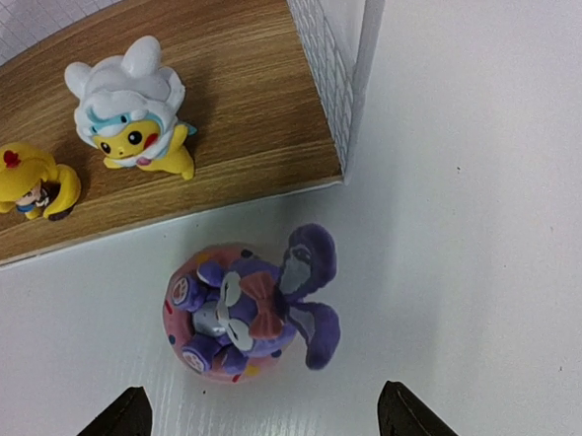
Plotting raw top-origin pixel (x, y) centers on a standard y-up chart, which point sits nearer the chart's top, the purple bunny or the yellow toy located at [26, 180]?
the purple bunny
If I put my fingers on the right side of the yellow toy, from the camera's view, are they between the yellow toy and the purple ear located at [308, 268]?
yes
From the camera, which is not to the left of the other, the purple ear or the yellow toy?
the purple ear
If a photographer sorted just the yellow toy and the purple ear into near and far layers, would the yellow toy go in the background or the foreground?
the background
